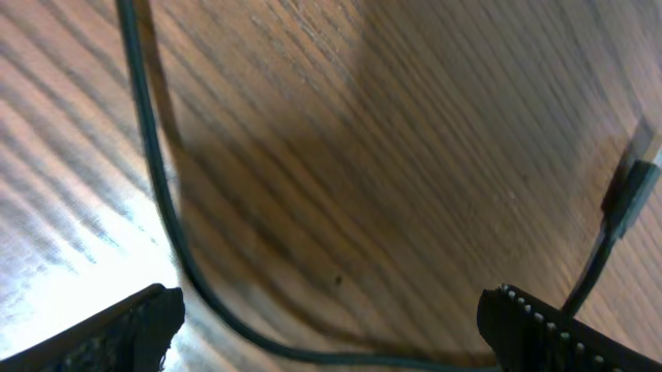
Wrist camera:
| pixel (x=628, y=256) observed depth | 16 centimetres |
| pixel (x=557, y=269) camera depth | 15 centimetres |
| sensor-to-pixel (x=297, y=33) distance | 11 centimetres |
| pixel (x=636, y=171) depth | 15 centimetres |
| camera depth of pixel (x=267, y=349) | 13 centimetres |
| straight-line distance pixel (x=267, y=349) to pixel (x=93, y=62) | 11 centimetres |
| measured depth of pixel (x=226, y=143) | 11 centimetres |
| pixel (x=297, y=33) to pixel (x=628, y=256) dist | 18 centimetres |
